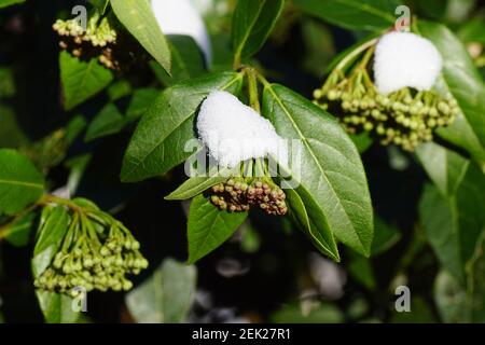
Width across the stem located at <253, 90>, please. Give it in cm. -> 0.3
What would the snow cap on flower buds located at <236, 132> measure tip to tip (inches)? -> 1.2
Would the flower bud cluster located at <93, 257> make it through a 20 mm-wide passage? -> No
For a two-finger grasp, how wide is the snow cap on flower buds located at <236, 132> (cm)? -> 2.1
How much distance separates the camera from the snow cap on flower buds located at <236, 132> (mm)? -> 302
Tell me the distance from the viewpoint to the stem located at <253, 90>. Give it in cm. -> 31.5
